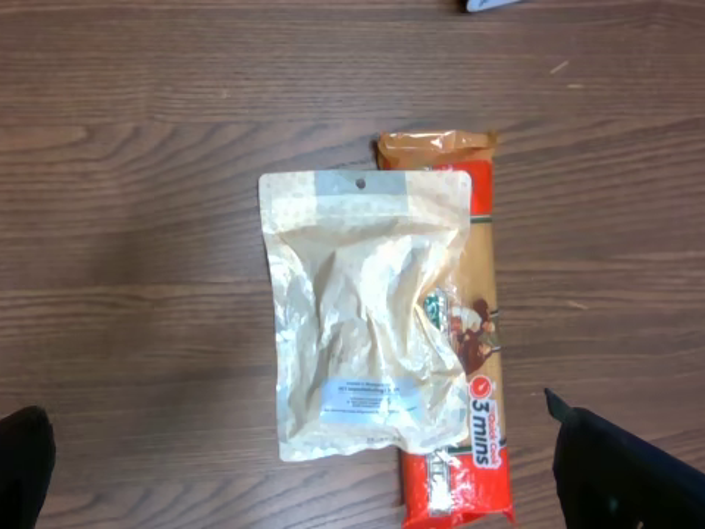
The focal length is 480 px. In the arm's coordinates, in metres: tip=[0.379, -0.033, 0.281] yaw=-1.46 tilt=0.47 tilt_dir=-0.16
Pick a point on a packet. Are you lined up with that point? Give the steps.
Packet: at (364, 228)
Spot straight below the gripper: (248, 304)
Gap right in the picture ≈ 0.089 m
Gap up in the picture ≈ 0.061 m
Picture right, in the arm's axes = (cos(yaw), sin(yaw)) = (cos(-1.46), sin(-1.46)) = (0.111, -0.994)
Picture up, in the arm's axes = (-sin(yaw), cos(yaw)) = (0.994, 0.111)
Move = gap right × picture right + gap up × picture up = 0.089 × (0.111, -0.994) + 0.061 × (0.994, 0.111) = (0.071, -0.082) m
Target = tip + move = (0.379, -0.033) + (0.071, -0.082) = (0.450, -0.115) m
Distance to move = √(0.071² + (-0.082)²) = 0.108 m
Lined up (within 0.02 m)? 0.108 ≥ 0.02, so no
